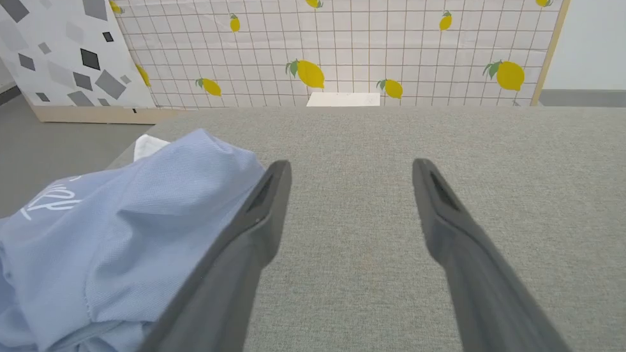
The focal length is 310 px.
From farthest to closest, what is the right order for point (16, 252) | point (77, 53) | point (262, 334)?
1. point (77, 53)
2. point (262, 334)
3. point (16, 252)

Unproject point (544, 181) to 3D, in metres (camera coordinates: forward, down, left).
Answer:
(0.285, 0.006, -0.227)

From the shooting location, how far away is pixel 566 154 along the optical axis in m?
0.313

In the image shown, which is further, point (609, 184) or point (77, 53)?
point (77, 53)

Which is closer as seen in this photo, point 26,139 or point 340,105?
point 340,105

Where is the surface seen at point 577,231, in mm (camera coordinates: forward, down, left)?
(240, 47, -219)

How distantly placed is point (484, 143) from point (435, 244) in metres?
0.308

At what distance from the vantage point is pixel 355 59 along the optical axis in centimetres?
89.3

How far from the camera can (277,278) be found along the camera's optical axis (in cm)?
24.9

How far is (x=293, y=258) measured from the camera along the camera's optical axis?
0.852ft

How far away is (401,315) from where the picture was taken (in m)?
0.215

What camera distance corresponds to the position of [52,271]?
16.9 centimetres

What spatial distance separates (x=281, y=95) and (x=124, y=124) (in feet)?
2.234

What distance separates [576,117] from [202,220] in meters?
0.471

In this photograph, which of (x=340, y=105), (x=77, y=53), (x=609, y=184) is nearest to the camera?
(x=609, y=184)

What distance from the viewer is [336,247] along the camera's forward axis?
0.858 ft

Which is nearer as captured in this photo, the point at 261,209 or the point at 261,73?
the point at 261,209

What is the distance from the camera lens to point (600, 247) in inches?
8.89

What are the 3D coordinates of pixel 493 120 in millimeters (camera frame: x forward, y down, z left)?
(385, -73, -238)

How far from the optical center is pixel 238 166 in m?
0.217

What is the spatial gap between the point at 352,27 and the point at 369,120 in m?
0.543

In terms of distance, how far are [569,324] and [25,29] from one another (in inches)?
60.09

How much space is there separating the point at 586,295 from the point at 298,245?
215 mm
